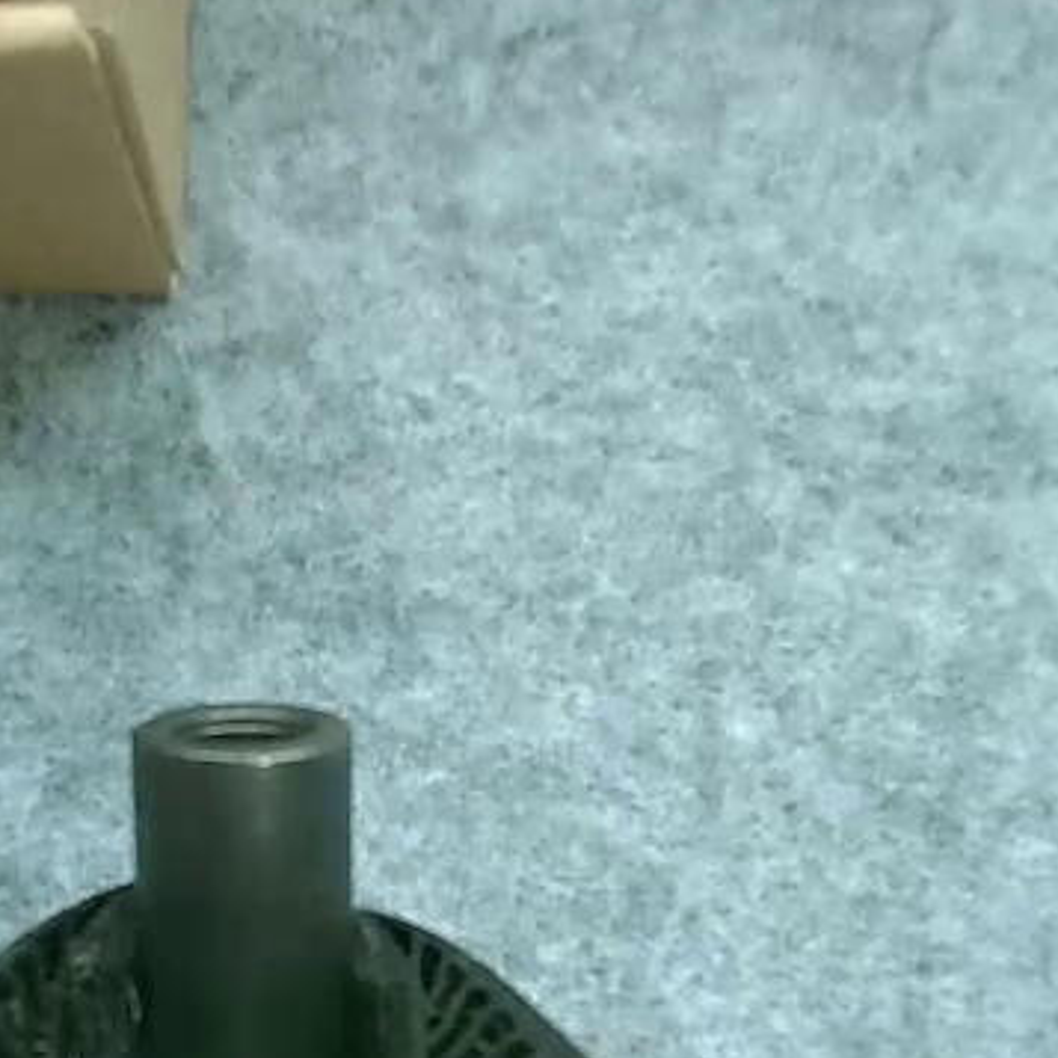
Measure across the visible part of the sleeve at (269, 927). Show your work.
Real size ~ 1.9 cm
Edge pixels: (138, 931), (354, 926)
Size in the image = sqrt((354 - 138)**2 + (931 - 926)**2) = 216 px
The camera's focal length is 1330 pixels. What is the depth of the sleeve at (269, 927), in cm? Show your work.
Depth = focal length * real size / size in the image = 1330 * 1.9 / 216 = 11.7 cm
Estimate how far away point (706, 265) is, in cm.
17.1
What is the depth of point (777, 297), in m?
0.170
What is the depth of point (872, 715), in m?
0.161
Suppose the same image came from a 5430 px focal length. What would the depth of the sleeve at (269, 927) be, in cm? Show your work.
Depth = focal length * real size / size in the image = 5430 * 1.9 / 216 = 47.8 cm
